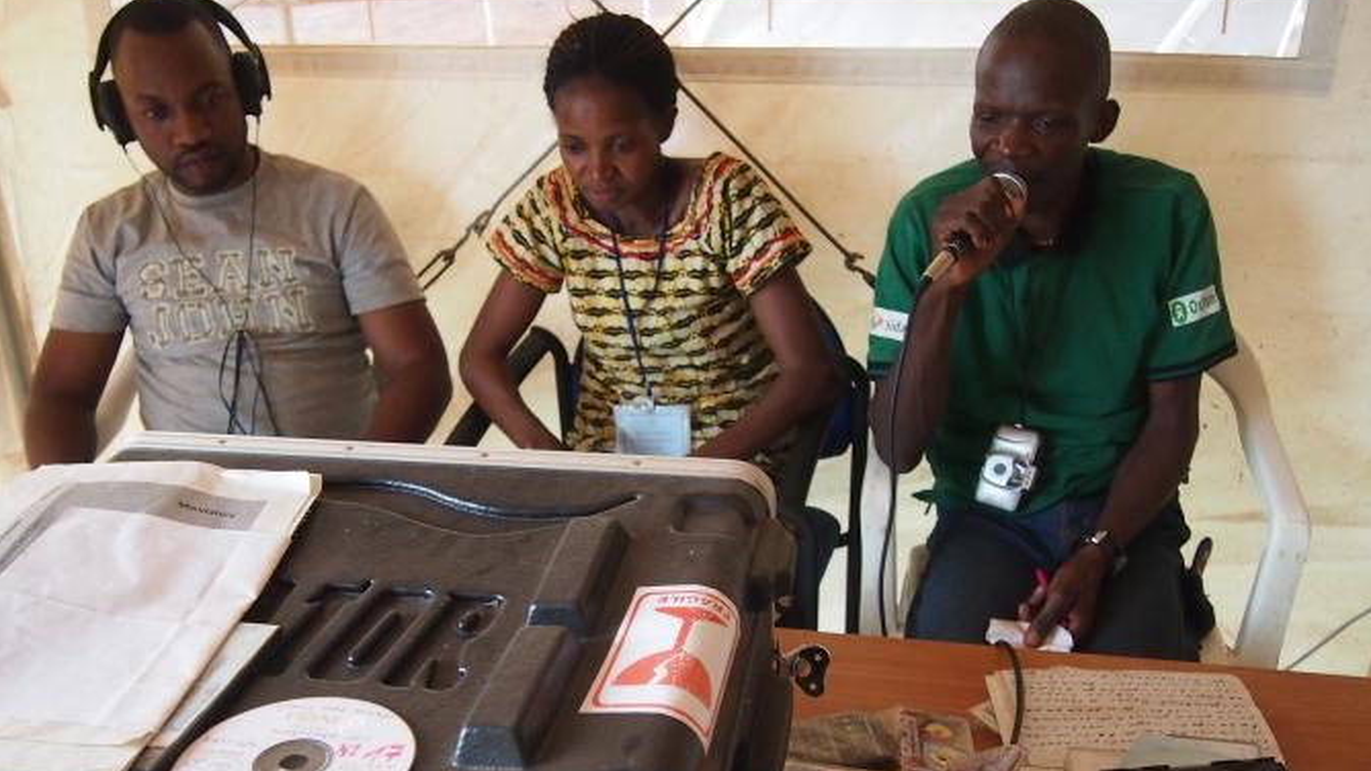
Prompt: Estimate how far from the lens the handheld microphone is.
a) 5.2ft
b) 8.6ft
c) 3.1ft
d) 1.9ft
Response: a) 5.2ft

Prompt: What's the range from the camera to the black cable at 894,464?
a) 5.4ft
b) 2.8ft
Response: a) 5.4ft

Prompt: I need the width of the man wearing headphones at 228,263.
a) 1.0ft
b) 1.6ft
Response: b) 1.6ft

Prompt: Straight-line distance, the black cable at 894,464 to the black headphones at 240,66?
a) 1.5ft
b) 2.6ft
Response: b) 2.6ft

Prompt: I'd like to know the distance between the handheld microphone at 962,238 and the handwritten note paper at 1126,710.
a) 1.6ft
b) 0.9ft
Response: a) 1.6ft

